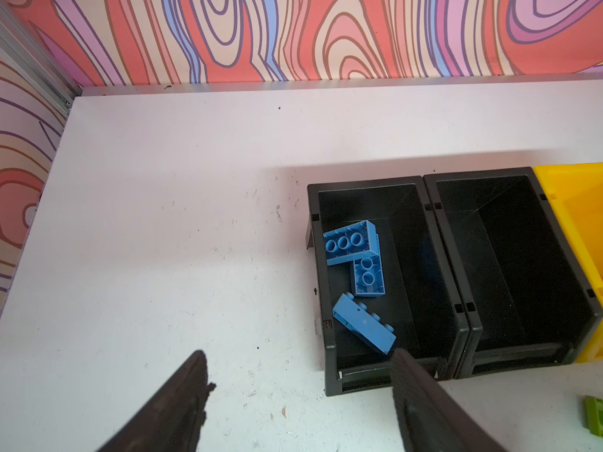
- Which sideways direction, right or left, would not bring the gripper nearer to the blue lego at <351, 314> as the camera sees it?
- left
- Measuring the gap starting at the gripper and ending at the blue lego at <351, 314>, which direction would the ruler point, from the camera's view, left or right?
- right
